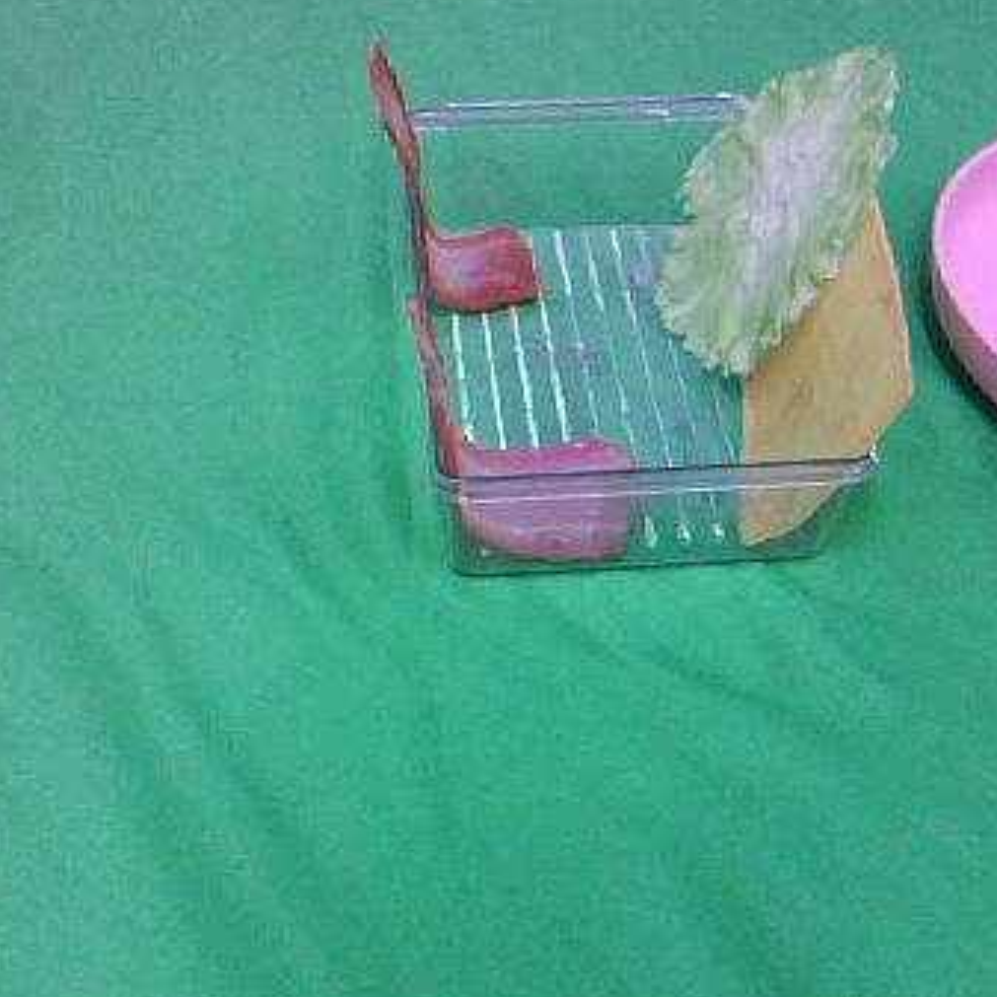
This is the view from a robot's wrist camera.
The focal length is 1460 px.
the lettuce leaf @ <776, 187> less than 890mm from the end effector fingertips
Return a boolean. True
